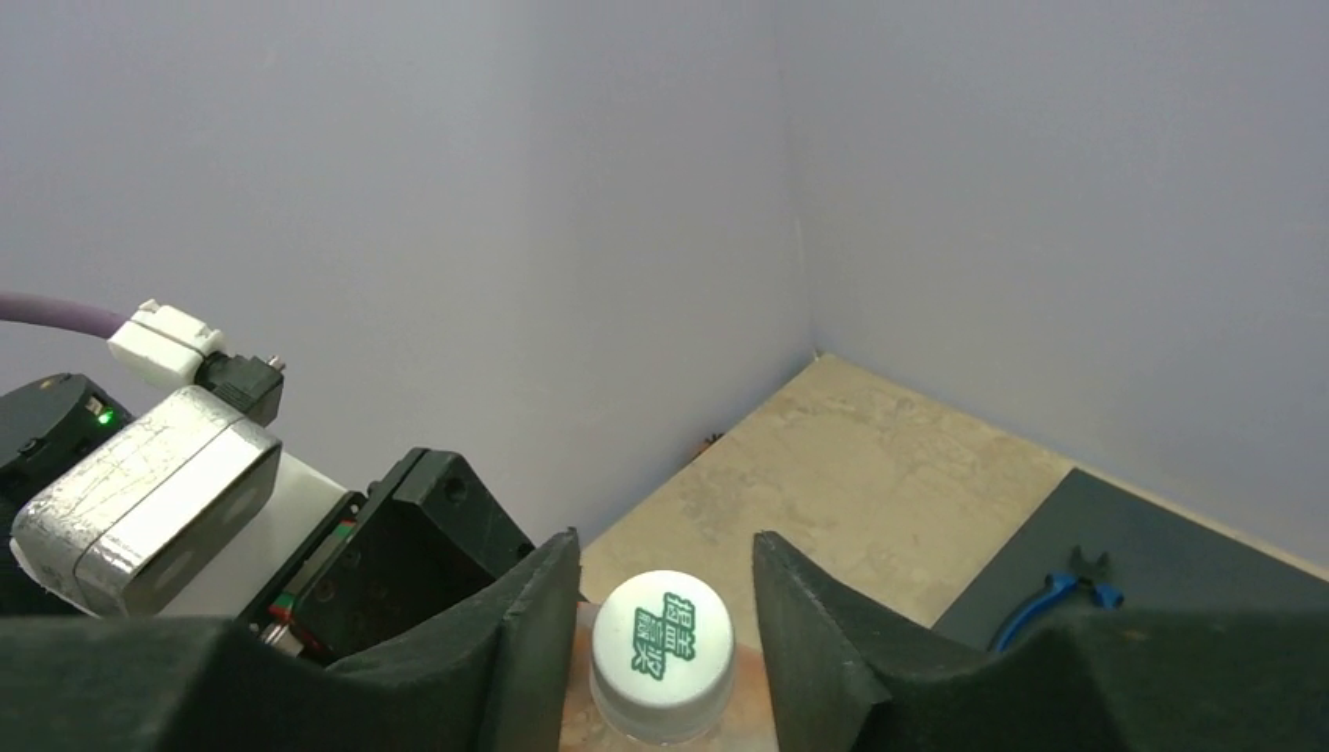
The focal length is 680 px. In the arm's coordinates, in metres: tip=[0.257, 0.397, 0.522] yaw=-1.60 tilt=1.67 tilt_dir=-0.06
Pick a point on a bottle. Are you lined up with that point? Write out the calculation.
Bottle: pixel (666, 682)
Where the gripper would land if it went straight down: (670, 562)
Offset right in the image: about -0.001 m
Offset up in the image: about -0.025 m
Image right, in the arm's axes = (cos(yaw), sin(yaw)) = (cos(-1.60), sin(-1.60)) = (-0.029, -1.000)
Image up, in the arm's axes = (-sin(yaw), cos(yaw)) = (1.000, -0.029)
Move = offset right * image right + offset up * image up = -0.001 * (-0.029, -1.000) + (-0.025) * (1.000, -0.029) = (-0.025, 0.002) m
New position = tip + move = (0.257, 0.397) + (-0.025, 0.002) = (0.232, 0.399) m
Length of the move = sqrt((-0.025)^2 + 0.002^2) = 0.025 m
Lined up (within 0.02 m)? 0.025 >= 0.02, so no
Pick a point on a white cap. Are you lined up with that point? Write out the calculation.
White cap: pixel (662, 635)
Where the gripper would land if it went straight down: (670, 562)
Offset right in the image: about -0.003 m
Offset up in the image: about -0.016 m
Image right, in the arm's axes = (cos(yaw), sin(yaw)) = (cos(-1.60), sin(-1.60)) = (-0.029, -1.000)
Image up, in the arm's axes = (-sin(yaw), cos(yaw)) = (1.000, -0.029)
Move = offset right * image right + offset up * image up = -0.003 * (-0.029, -1.000) + (-0.016) * (1.000, -0.029) = (-0.016, 0.003) m
New position = tip + move = (0.257, 0.397) + (-0.016, 0.003) = (0.241, 0.400) m
Length of the move = sqrt((-0.016)^2 + 0.003^2) = 0.016 m
Lined up (within 0.02 m)? 0.016 < 0.02, so yes
